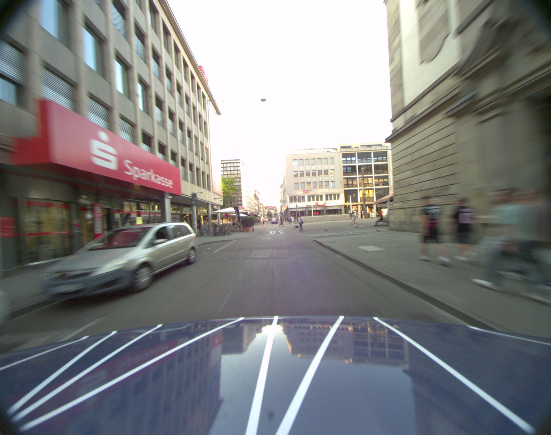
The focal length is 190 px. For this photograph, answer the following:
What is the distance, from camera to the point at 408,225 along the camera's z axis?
462 inches

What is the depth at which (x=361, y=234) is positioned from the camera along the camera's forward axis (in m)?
13.9

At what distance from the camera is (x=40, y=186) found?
7.68 metres

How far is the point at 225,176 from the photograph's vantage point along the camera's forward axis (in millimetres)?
53082

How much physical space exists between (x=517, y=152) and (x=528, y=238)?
164 inches

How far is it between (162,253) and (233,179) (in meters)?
54.8

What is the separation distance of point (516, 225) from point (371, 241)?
8065mm

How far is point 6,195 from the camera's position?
6817 millimetres

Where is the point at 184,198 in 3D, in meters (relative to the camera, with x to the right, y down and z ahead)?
(-8.60, -2.02, 18.13)

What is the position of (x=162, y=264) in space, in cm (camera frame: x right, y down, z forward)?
(-315, 123, 533)

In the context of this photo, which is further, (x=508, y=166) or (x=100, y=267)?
(x=508, y=166)

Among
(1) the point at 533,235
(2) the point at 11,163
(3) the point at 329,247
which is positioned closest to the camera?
(1) the point at 533,235

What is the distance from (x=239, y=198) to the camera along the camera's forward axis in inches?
2104

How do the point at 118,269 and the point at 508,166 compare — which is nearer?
the point at 118,269

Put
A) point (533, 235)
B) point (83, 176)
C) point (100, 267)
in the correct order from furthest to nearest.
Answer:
point (83, 176) → point (100, 267) → point (533, 235)

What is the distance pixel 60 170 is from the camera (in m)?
6.24

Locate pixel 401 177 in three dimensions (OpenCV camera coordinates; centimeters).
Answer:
(808, -269, 1247)

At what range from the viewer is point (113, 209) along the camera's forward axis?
43.1ft

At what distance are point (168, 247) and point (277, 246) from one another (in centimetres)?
638

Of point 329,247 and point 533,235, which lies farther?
point 329,247

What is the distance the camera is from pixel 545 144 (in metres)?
4.99

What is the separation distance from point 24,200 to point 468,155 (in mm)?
16105

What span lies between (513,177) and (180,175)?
19.0 meters
